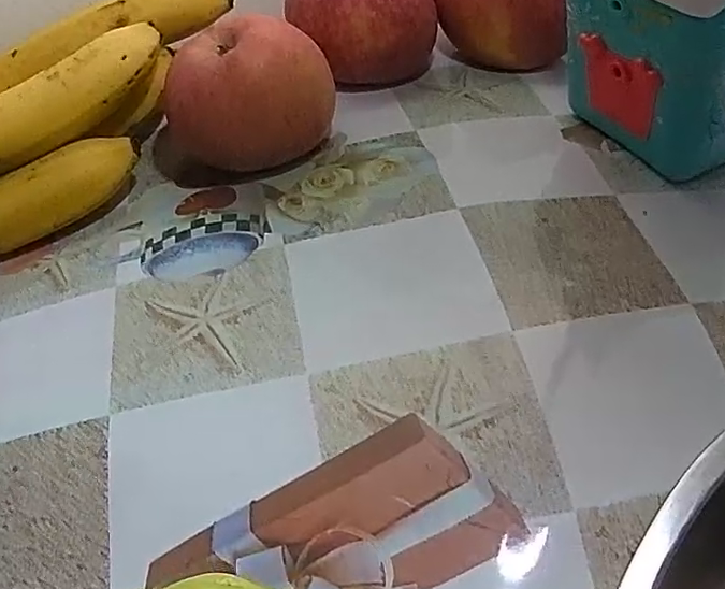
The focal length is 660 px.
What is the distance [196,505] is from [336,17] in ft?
0.764

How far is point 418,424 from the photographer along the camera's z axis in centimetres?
19.2

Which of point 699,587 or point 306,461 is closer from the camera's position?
point 699,587

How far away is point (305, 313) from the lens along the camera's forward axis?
0.226 meters

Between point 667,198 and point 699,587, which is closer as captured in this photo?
point 699,587

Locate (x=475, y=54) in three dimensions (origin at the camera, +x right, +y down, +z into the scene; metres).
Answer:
(0.062, -0.128, 0.329)

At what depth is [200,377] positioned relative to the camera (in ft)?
0.696

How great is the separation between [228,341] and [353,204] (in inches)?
3.09

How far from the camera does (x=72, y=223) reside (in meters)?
0.292

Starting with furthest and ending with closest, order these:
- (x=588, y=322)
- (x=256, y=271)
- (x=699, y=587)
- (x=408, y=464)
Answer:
(x=256, y=271), (x=588, y=322), (x=408, y=464), (x=699, y=587)

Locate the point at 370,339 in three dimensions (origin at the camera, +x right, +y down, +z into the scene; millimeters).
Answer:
(2, 14, 215)

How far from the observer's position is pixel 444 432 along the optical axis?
0.620 ft

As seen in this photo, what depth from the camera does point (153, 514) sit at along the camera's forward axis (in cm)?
18.0

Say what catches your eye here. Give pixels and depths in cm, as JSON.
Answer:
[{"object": "teal toy box", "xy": [670, 65], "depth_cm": 22.3}]

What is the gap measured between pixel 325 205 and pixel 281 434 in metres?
0.105

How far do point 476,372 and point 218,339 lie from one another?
88 millimetres

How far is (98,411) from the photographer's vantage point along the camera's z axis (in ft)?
0.683

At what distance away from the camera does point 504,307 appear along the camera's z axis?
21.8 cm
